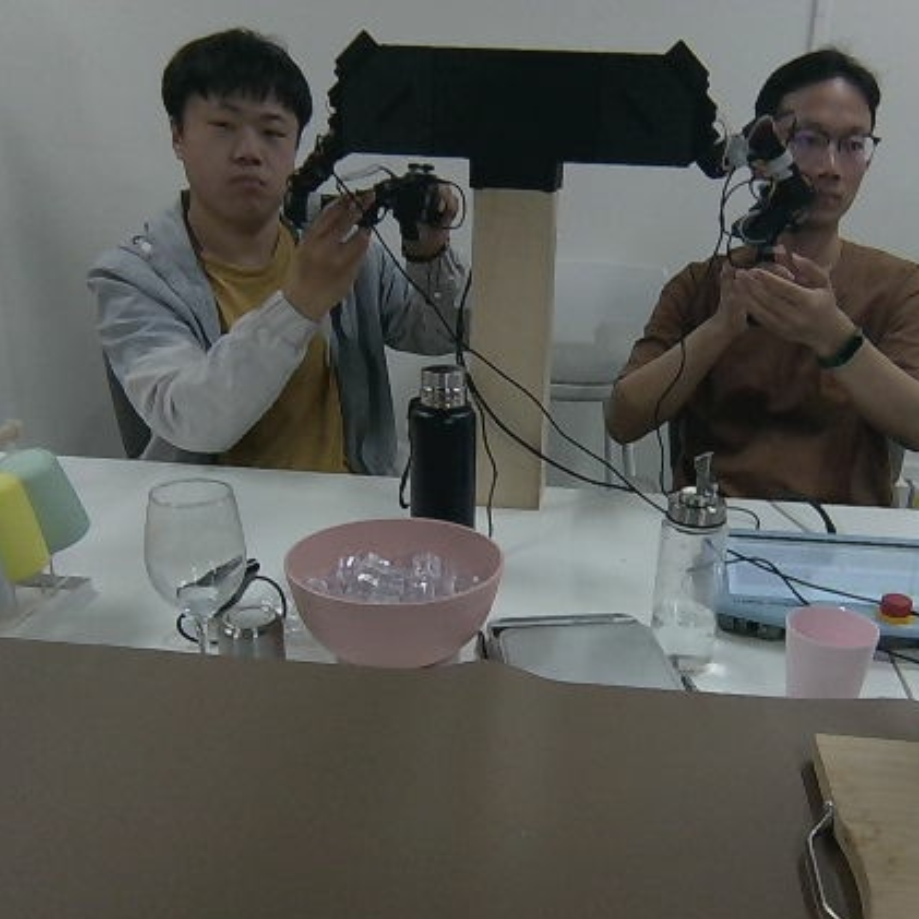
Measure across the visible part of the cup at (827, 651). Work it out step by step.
Real size ≈ 6.6 cm
Edge pixels: (786, 651), (872, 651)
Apparent size = 872 − 786 = 86 px
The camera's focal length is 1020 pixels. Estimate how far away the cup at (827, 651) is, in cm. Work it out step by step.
Depth = focal length × real size ÷ apparent size = 1020 × 6.6 ÷ 86 = 78.3 cm
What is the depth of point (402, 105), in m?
1.139
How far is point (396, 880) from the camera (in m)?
0.517
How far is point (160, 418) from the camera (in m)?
1.333
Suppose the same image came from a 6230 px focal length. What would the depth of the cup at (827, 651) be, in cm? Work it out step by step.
Depth = focal length × real size ÷ apparent size = 6230 × 6.6 ÷ 86 = 478.1 cm
